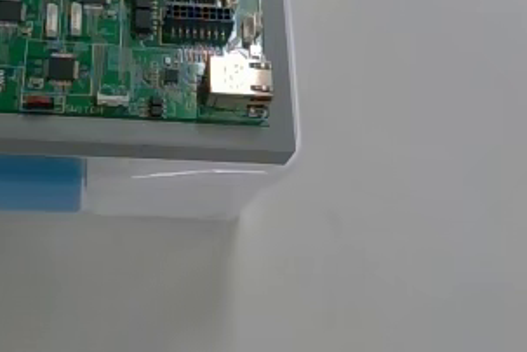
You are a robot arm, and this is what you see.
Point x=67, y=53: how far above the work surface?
5.6 in.

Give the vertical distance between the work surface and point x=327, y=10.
0.0 in.

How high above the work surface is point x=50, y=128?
5.6 in.

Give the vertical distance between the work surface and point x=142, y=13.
5.8 in.

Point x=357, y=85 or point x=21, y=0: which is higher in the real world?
Point x=21, y=0.

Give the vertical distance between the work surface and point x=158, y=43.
5.6 in.

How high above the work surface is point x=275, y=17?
5.7 in.

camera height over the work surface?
14.8 in.

